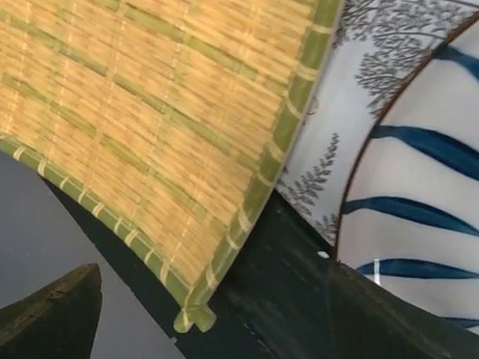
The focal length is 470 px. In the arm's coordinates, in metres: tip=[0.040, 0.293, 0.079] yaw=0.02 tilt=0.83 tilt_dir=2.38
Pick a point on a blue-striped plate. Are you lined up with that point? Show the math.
Blue-striped plate: pixel (470, 209)
Where the gripper would land, going straight down: (309, 221)
Gap right in the image ≈ 0.060 m
Gap up in the image ≈ 0.020 m
Image right, in the arm's axes = (cos(yaw), sin(yaw)) = (cos(0.02), sin(0.02)) = (1.000, 0.020)
Image up, in the arm's axes = (-sin(yaw), cos(yaw)) = (-0.020, 1.000)
Move = gap right * image right + gap up * image up = 0.060 * (1.000, 0.020) + 0.020 * (-0.020, 1.000) = (0.060, 0.021) m
Target = tip + move = (0.040, 0.293) + (0.060, 0.021) = (0.100, 0.314) m
Distance to move = sqrt(0.060^2 + 0.021^2) = 0.064 m
Lined up (within 0.02 m)? 0.064 >= 0.02, so no
